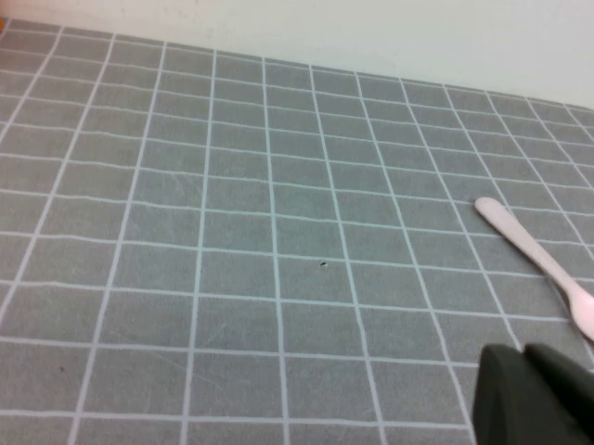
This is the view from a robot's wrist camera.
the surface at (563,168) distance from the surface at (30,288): 17.7 in
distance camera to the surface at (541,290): 15.3 in
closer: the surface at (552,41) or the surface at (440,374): the surface at (440,374)
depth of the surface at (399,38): 21.8 in
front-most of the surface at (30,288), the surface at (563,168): the surface at (30,288)
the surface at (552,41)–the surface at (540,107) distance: 2.7 in
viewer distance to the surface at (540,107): 23.6 in
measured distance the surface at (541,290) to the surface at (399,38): 11.5 in
